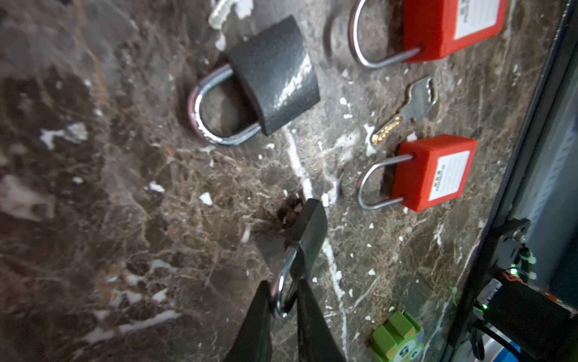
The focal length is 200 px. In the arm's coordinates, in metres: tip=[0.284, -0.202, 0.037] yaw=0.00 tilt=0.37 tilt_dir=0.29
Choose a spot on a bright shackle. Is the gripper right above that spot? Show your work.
Bright shackle: at (281, 298)
Going straight down, the gripper lands at: (265, 253)
Error right in the picture ≈ -0.004 m
Error up in the picture ≈ 0.011 m (as if seen from straight overhead; perspective puts the point's pixel below the landing spot)
Picture right, in the arm's axes = (cos(yaw), sin(yaw)) = (cos(0.00), sin(0.00)) = (1.000, 0.000)
Picture up, in the arm's axes = (-sin(yaw), cos(yaw)) = (0.000, 1.000)
Move = error right × picture right + error up × picture up = -0.004 × (1.000, 0.000) + 0.011 × (0.000, 1.000) = (-0.004, 0.011) m
Target = tip + move = (0.284, -0.202) + (-0.004, 0.011) = (0.280, -0.191) m
Distance to move = √((-0.004)² + 0.011²) = 0.012 m
Lined up (within 0.02 m)? 0.012 < 0.02, so yes
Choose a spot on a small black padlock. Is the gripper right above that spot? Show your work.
Small black padlock: at (308, 225)
Going straight down, the gripper lands at: (265, 253)
Error right in the picture ≈ 0.017 m
Error up in the picture ≈ 0.025 m
Picture right, in the arm's axes = (cos(yaw), sin(yaw)) = (cos(0.00), sin(0.00)) = (1.000, 0.000)
Picture up, in the arm's axes = (-sin(yaw), cos(yaw)) = (0.000, 1.000)
Move = error right × picture right + error up × picture up = 0.017 × (1.000, 0.000) + 0.025 × (0.000, 1.000) = (0.017, 0.025) m
Target = tip + move = (0.284, -0.202) + (0.017, 0.025) = (0.301, -0.177) m
Distance to move = √(0.017² + 0.025²) = 0.030 m
Lined up (within 0.02 m)? 0.030 ≥ 0.02, so no
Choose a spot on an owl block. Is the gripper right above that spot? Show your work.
Owl block: at (397, 338)
Going straight down, the gripper lands at: (265, 253)
Error right in the picture ≈ 0.125 m
Error up in the picture ≈ -0.124 m
Picture right, in the arm's axes = (cos(yaw), sin(yaw)) = (cos(0.00), sin(0.00)) = (1.000, 0.000)
Picture up, in the arm's axes = (-sin(yaw), cos(yaw)) = (0.000, 1.000)
Move = error right × picture right + error up × picture up = 0.125 × (1.000, 0.000) + (-0.124) × (0.000, 1.000) = (0.125, -0.124) m
Target = tip + move = (0.284, -0.202) + (0.125, -0.124) = (0.409, -0.326) m
Distance to move = √(0.125² + (-0.124)²) = 0.176 m
Lined up (within 0.02 m)? 0.176 ≥ 0.02, so no
